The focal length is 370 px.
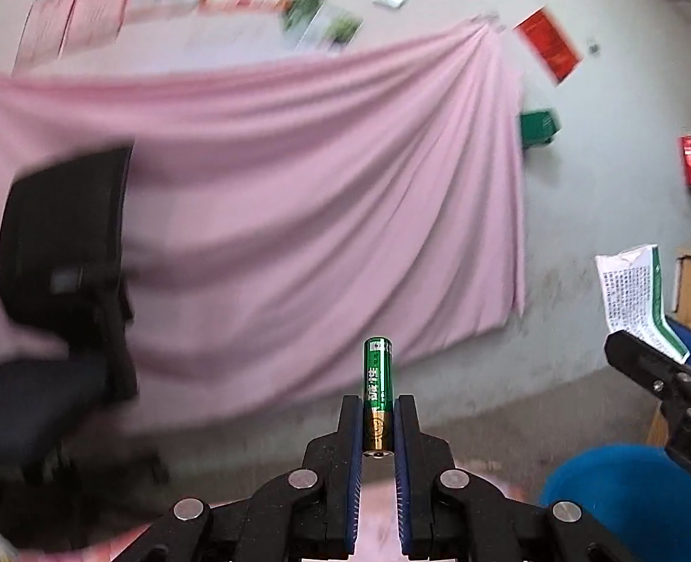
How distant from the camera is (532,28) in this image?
118.9 cm

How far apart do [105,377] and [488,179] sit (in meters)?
1.173

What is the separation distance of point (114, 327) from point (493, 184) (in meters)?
1.125

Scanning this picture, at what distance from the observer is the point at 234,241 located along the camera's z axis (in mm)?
904

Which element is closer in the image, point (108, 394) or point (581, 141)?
point (108, 394)

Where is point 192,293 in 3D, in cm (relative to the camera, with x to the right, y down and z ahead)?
(-39.5, 2.7, 90.0)

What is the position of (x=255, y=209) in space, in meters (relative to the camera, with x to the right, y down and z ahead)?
(-0.232, -0.185, 0.925)

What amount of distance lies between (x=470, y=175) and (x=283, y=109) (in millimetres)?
599

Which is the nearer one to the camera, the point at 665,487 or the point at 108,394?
the point at 665,487

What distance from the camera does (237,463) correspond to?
1038 mm

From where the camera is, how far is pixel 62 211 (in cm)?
67.5

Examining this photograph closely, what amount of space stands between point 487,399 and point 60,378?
1368mm

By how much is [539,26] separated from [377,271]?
4.531 feet

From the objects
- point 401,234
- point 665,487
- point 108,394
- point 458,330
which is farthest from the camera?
point 458,330

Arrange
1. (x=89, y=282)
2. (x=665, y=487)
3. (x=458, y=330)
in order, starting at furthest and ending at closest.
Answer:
(x=458, y=330), (x=89, y=282), (x=665, y=487)

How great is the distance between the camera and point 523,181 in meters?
1.242

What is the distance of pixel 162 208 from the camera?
2.816 ft

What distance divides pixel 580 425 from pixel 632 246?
3.470 feet

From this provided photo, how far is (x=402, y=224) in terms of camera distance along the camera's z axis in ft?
3.457

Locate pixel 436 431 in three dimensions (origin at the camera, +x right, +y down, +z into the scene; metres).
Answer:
(0.322, 0.534, 1.212)

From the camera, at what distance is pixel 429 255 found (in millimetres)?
1069

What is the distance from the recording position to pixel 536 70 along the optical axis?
1.211m

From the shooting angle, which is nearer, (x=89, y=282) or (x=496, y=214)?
(x=89, y=282)
